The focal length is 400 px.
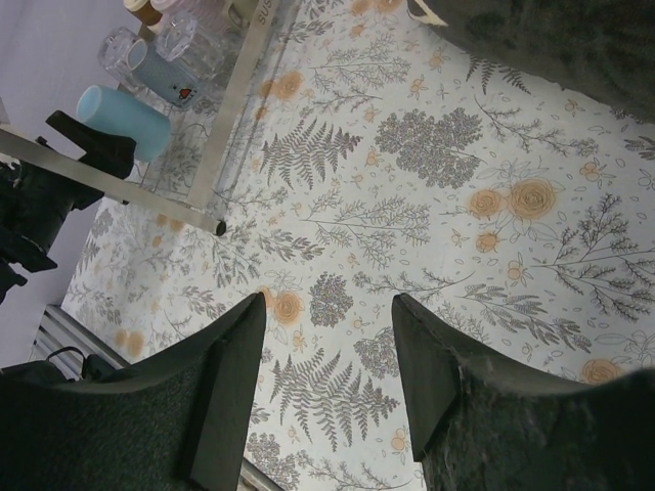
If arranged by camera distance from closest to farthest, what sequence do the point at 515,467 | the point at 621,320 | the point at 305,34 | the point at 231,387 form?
1. the point at 515,467
2. the point at 231,387
3. the point at 621,320
4. the point at 305,34

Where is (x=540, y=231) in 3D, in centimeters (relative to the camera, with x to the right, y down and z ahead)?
(18.8, -1.7, 35.8)

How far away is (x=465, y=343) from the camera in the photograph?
9.4 cm

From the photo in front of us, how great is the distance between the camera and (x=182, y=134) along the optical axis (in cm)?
67.0

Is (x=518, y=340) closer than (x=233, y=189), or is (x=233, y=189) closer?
(x=518, y=340)

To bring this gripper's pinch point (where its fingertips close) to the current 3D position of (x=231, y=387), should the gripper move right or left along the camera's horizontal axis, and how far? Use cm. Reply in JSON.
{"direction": "left", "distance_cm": 2.4}

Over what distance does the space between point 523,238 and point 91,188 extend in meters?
0.49

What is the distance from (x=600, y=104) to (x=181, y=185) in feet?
1.84

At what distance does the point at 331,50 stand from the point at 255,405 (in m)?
0.47

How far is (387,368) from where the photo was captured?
40.2 cm

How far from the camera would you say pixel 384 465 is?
38.3cm

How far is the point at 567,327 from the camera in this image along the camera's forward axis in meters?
0.33

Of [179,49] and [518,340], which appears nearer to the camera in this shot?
[518,340]

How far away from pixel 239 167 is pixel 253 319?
19.25 inches

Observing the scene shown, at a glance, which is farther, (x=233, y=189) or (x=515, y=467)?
(x=233, y=189)

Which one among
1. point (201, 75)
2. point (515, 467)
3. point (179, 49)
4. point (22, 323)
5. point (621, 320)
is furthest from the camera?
point (22, 323)

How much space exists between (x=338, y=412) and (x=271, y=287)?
0.17m

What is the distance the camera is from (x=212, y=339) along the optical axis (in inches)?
3.82

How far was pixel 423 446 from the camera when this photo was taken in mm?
102

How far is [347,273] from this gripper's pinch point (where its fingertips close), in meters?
0.30

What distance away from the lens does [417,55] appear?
1.530 feet

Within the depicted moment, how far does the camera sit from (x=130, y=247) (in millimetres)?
675

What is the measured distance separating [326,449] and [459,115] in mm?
379

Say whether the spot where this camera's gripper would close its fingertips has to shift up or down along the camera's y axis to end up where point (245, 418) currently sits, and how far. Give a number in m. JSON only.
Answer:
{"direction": "down", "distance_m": 0.030}

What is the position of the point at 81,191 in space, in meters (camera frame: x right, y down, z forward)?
(-0.304, -0.071, 0.484)

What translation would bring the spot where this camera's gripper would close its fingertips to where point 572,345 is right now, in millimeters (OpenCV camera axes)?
(200, 60, 177)

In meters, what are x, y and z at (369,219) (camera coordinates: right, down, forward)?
(0.043, -0.034, 0.450)
